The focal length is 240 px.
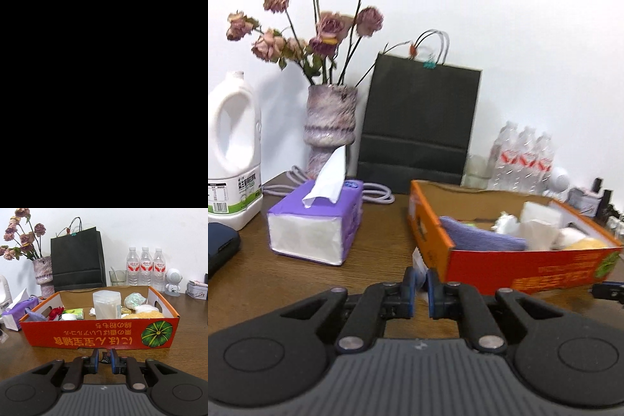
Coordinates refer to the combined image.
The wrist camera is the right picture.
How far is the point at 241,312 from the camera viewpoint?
17.4cm

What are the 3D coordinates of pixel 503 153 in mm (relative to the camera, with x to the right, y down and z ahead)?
(239, -149, 616)

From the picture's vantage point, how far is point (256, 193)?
0.337 meters

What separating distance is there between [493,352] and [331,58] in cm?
54.8

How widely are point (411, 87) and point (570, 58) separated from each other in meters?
0.566

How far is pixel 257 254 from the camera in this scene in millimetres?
260

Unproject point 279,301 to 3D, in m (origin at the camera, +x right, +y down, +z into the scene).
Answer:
(-0.141, 0.094, 0.202)

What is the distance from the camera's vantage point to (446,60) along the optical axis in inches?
22.24

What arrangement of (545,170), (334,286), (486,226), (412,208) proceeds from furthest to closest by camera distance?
(545,170) > (486,226) > (412,208) > (334,286)

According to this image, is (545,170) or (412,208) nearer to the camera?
(412,208)

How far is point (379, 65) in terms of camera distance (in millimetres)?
469

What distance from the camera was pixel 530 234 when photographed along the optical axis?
0.340m

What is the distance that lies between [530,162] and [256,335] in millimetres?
708

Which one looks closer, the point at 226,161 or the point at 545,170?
the point at 226,161

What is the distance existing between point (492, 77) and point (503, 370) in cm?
70.8

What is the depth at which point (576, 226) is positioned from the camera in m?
0.405

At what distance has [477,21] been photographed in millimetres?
516
